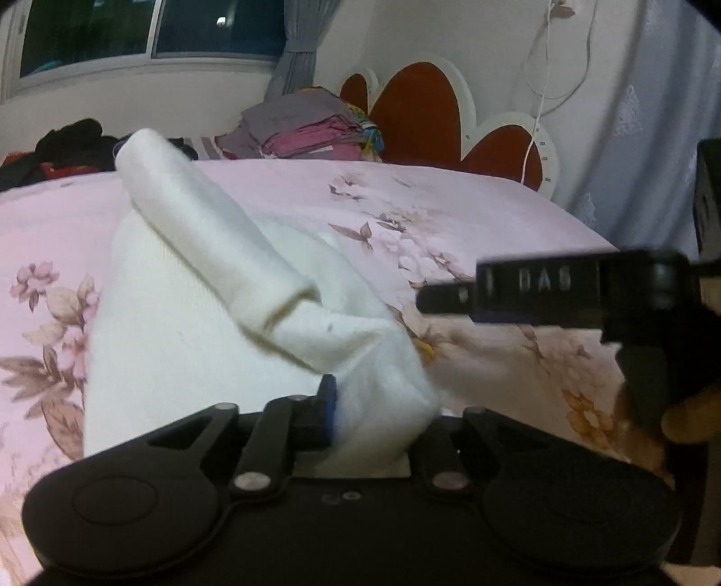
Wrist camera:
Report the depth value at the point at <428, 364>.

~9.1 in

Report the depth value at the point at <533, 133>.

~34.2 in

Report the depth value at the point at <431, 259>.

~14.0 in

Report the depth value at the point at <110, 200>.

~11.5 in

Report the depth value at the point at <504, 433>.

~3.2 in

